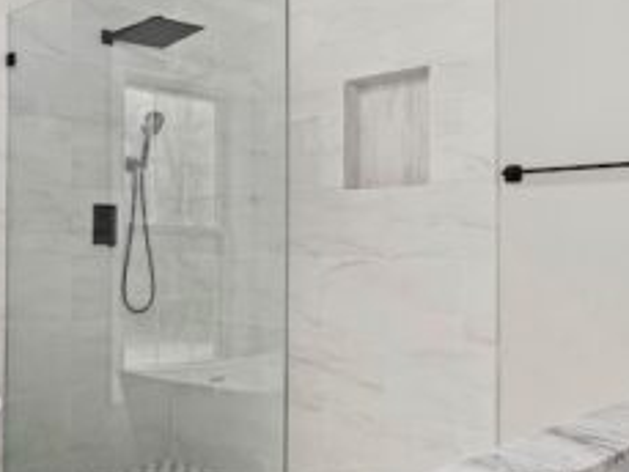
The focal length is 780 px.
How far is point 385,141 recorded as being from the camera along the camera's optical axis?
329 cm

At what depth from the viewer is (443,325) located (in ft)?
9.79

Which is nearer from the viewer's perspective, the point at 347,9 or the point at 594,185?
the point at 594,185

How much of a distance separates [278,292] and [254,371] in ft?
1.00

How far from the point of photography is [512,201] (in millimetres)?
2850

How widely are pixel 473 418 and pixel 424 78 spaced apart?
4.27 ft

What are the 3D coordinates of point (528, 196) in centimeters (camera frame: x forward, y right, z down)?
(281, 69, -12)

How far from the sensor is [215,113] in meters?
2.82

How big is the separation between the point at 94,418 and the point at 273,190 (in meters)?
1.19

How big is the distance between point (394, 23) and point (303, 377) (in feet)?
4.84

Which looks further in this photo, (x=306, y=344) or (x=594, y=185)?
(x=306, y=344)

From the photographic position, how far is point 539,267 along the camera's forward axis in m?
2.77

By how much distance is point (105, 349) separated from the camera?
305cm

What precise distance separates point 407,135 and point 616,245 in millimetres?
928

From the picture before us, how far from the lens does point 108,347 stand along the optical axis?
9.99ft

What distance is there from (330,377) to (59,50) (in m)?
1.74

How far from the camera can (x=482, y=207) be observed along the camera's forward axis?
292cm

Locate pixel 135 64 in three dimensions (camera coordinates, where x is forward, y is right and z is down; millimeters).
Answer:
(2970, -695, -654)

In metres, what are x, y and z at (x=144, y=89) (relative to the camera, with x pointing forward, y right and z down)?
(2.95, -0.66, -0.56)

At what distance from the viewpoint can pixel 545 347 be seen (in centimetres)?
274
